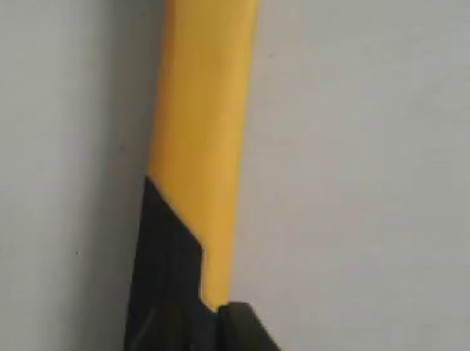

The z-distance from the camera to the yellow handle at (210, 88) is 163 mm.
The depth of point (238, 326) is 105 mm.
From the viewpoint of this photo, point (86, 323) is 196 mm away.
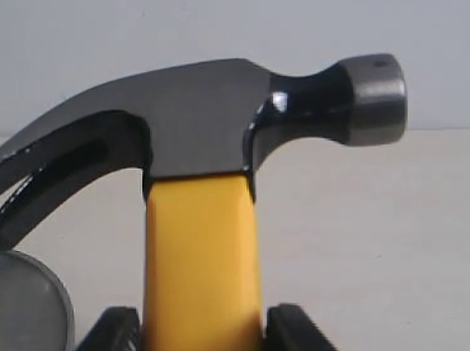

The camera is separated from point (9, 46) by 575 mm.
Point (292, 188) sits 539 mm from the camera.
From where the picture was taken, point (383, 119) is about 124 mm away.
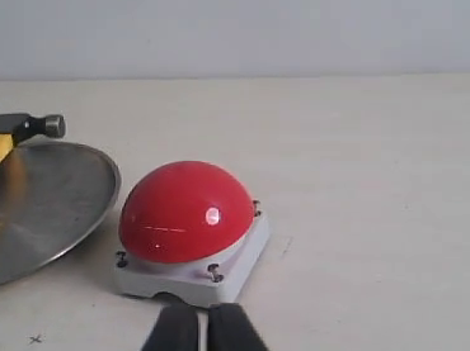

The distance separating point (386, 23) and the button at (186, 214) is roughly 338 mm.
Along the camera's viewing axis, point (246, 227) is 405 mm out.
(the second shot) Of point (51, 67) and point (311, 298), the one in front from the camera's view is point (311, 298).
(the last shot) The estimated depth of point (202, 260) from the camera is 390 mm.
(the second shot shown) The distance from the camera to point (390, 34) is 533 mm.
